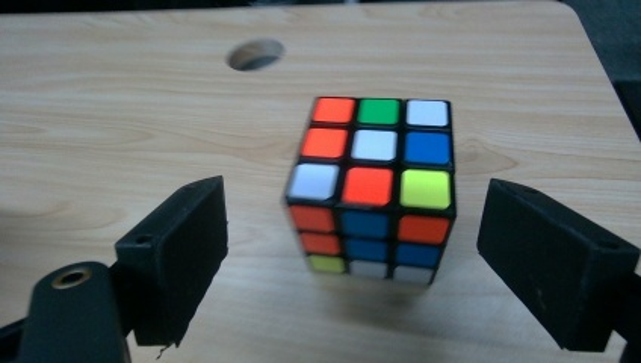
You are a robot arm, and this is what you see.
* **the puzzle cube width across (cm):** 5
